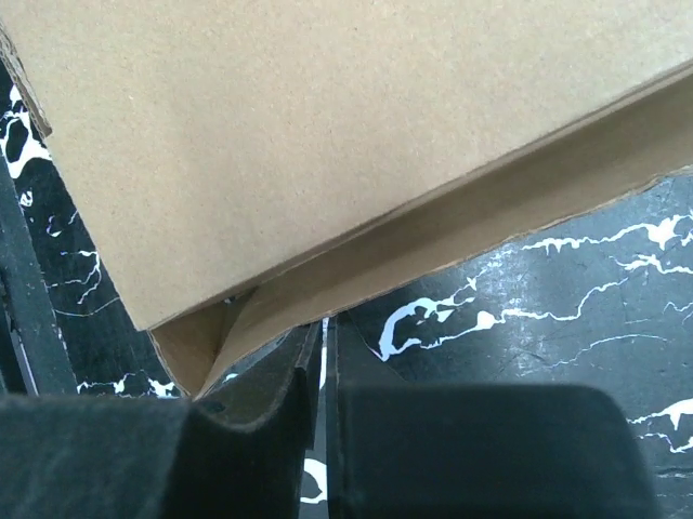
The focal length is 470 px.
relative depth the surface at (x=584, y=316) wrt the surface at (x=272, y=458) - 11 centimeters
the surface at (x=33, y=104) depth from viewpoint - 13 centimeters
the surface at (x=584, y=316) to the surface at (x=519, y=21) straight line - 11 centimeters
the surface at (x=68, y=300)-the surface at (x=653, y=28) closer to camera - The surface at (x=653, y=28)
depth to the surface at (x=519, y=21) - 11 centimeters
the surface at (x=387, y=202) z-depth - 12 centimeters
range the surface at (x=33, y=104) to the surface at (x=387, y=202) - 10 centimeters
